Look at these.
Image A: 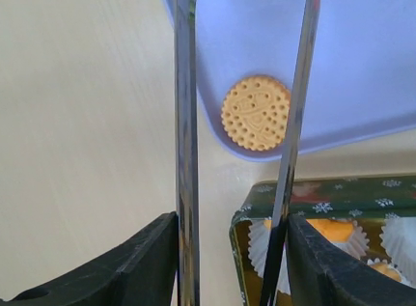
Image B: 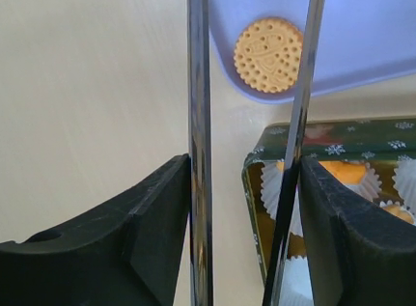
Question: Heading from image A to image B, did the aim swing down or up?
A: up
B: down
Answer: B

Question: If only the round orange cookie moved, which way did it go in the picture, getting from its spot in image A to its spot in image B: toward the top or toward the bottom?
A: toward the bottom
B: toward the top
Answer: B

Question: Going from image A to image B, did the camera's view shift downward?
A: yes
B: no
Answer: A

